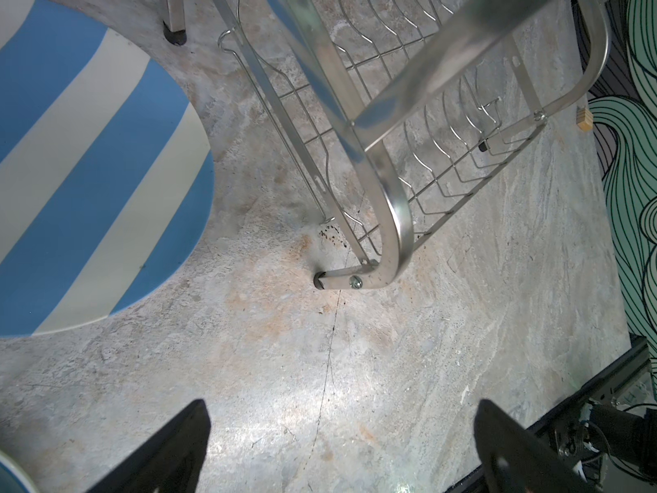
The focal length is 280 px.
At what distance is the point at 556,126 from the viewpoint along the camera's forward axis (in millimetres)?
488

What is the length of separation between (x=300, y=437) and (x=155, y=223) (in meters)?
0.202

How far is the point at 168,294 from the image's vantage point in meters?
0.214

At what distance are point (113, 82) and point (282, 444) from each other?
11.54 inches

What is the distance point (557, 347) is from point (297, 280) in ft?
1.444

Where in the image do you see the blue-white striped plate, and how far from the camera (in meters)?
(59, 171), 0.194 meters

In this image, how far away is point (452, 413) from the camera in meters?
0.314

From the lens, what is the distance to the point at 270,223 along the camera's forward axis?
0.251 metres

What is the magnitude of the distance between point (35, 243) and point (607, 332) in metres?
0.790

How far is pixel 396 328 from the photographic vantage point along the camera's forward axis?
294 mm

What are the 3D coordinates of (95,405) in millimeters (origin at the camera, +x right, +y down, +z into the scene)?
(-154, 99, 189)

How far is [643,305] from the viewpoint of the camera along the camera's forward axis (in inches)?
22.14

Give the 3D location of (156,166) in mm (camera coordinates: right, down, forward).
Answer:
(-129, -56, 218)

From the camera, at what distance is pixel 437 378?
0.311 m

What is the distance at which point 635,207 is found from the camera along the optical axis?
0.558 metres

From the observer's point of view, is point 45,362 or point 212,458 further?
point 212,458

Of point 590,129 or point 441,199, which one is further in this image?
point 590,129

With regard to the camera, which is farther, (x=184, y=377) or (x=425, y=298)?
(x=425, y=298)
